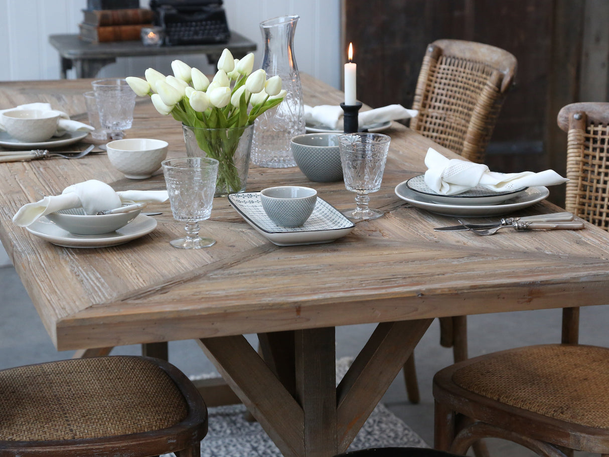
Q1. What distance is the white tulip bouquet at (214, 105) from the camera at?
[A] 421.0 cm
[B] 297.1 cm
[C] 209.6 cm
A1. [C]

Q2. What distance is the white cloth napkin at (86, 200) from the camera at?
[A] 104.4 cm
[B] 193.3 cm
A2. [B]

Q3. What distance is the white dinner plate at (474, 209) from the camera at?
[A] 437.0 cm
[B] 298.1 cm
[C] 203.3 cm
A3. [C]

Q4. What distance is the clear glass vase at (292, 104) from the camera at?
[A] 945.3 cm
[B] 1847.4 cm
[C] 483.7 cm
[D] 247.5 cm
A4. [D]

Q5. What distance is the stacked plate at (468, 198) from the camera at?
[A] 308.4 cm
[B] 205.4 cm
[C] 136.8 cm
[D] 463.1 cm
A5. [B]

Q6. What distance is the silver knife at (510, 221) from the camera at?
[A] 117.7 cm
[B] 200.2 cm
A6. [B]

